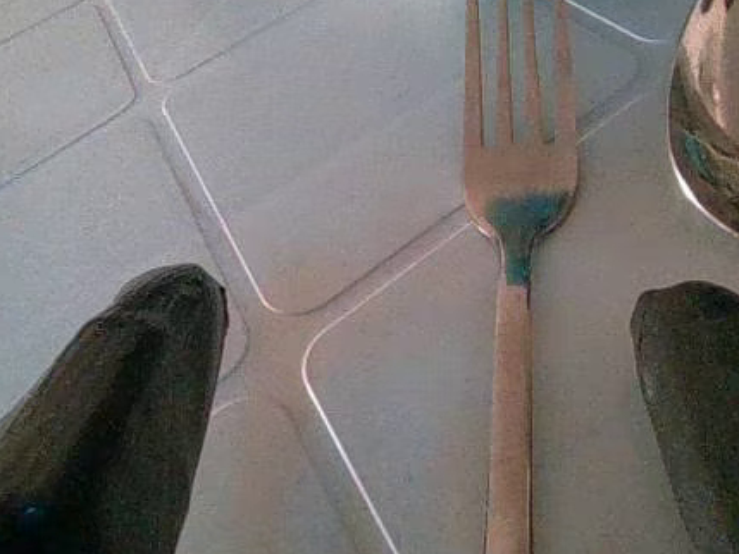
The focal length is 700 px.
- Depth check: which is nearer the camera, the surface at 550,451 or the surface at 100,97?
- The surface at 550,451.
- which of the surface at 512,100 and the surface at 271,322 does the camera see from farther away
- The surface at 512,100.
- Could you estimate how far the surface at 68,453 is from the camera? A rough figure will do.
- 0.06 m.
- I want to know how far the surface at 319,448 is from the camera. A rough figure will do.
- 0.11 m.
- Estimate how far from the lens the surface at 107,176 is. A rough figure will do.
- 0.18 m.
